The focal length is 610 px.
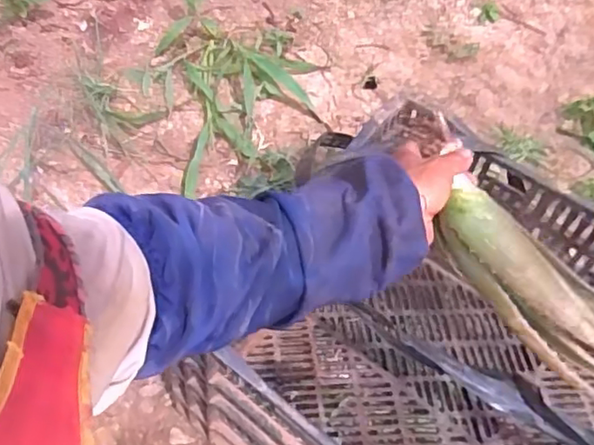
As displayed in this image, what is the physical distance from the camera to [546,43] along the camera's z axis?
101.1 cm

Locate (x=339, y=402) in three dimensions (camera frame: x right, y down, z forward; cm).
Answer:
(4.4, 19.0, 64.9)

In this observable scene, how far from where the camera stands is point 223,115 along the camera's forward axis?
93.7 centimetres

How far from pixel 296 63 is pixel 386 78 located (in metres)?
0.14

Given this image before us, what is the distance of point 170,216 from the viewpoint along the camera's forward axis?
370mm

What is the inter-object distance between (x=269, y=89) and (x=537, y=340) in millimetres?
579

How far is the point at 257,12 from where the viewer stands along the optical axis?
1.08 metres

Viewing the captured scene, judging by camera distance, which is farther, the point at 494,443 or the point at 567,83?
the point at 567,83

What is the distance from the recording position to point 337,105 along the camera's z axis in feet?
3.11

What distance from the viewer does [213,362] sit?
0.49 metres

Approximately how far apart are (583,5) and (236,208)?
3.006 feet

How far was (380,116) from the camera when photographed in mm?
611

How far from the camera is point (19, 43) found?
1037 millimetres

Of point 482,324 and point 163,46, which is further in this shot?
point 163,46

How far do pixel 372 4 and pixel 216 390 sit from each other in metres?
0.80

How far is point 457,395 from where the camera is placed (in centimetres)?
66.9

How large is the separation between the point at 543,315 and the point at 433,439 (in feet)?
0.64

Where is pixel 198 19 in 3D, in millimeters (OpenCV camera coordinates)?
(-173, -357, 1052)

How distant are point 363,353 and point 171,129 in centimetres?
47.1

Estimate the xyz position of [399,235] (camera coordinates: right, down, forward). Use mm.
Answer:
(70, 9, 425)

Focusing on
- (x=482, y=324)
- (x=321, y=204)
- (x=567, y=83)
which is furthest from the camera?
(x=567, y=83)

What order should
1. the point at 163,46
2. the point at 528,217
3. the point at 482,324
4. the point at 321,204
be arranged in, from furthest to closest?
the point at 163,46 → the point at 482,324 → the point at 528,217 → the point at 321,204

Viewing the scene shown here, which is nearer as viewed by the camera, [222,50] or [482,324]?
[482,324]
